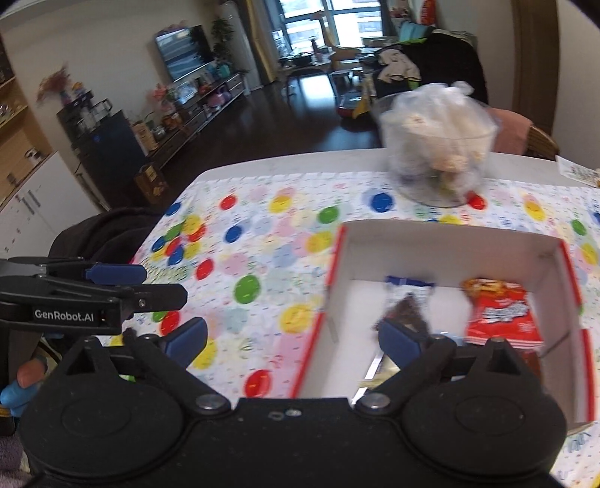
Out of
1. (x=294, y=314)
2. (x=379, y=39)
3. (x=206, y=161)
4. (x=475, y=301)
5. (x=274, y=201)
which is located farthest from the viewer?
(x=379, y=39)

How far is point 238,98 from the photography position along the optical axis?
12.899ft

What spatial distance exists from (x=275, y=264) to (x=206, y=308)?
13.0 centimetres

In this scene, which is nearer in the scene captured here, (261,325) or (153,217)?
(261,325)

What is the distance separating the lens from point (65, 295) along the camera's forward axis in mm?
109

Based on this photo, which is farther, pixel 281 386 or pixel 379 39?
pixel 379 39

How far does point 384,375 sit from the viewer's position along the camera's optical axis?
0.712 feet

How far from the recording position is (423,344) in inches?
3.47

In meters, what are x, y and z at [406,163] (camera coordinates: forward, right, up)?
(0.439, 0.193, 0.161)

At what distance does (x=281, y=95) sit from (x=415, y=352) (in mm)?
4152

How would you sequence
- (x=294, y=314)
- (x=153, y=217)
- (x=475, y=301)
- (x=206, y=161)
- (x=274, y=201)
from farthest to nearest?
(x=206, y=161)
(x=153, y=217)
(x=274, y=201)
(x=294, y=314)
(x=475, y=301)

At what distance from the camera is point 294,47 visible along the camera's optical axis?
382.3 cm

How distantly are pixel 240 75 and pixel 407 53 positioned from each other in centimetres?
324.7

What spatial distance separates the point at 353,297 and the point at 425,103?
0.31 m

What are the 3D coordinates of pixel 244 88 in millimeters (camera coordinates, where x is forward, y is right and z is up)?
(3886, -813, 2715)

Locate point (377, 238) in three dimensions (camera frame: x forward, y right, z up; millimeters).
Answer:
(316, 96, 21)

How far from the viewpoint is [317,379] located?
0.26 metres

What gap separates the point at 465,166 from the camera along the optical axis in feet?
1.21

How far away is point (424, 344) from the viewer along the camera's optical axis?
88mm

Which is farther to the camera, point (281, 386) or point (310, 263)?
point (310, 263)

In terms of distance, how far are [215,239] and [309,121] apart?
98.68 inches

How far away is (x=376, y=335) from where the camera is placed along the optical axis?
1.060 feet

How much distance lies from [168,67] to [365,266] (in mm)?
3739
